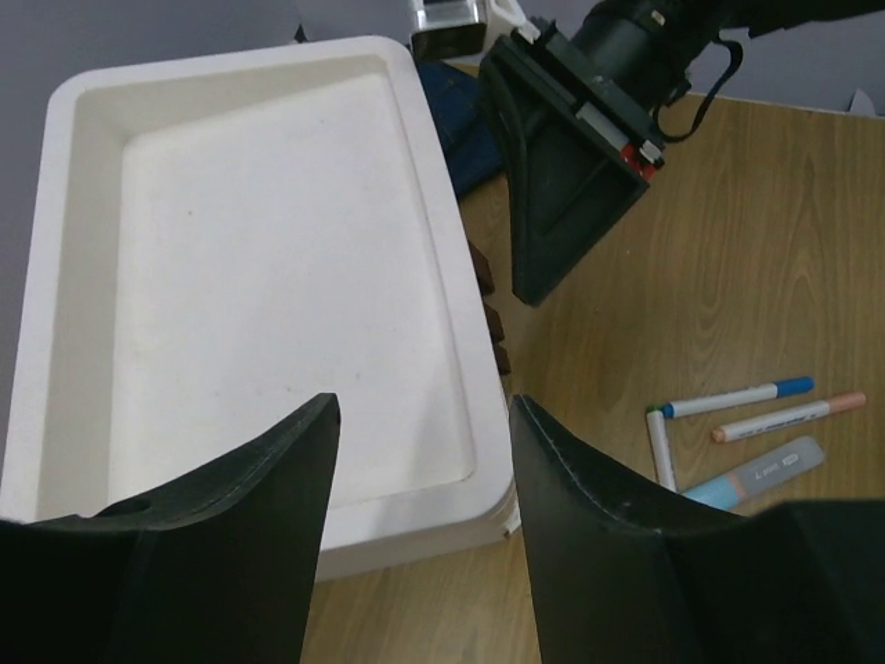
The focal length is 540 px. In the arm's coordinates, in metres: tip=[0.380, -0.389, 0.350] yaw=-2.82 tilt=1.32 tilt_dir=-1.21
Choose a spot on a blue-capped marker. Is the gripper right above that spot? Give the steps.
Blue-capped marker: pixel (794, 386)
Spot straight below the gripper: (459, 469)
Offset right in the picture: about 0.250 m
Offset up in the picture: about 0.106 m
Picture right, in the arm's axes = (cos(yaw), sin(yaw)) = (cos(-2.82), sin(-2.82)) = (-0.949, -0.316)
Picture up, in the arm's axes = (-sin(yaw), cos(yaw)) = (0.316, -0.949)
Move = offset right * picture right + offset up * picture up = 0.250 * (-0.949, -0.316) + 0.106 * (0.316, -0.949) = (-0.204, -0.180) m
New position = tip + move = (0.380, -0.389) + (-0.204, -0.180) = (0.176, -0.569) m
Length of the move = sqrt((-0.204)^2 + (-0.180)^2) = 0.272 m
Lined up (within 0.02 m)? 0.272 >= 0.02, so no
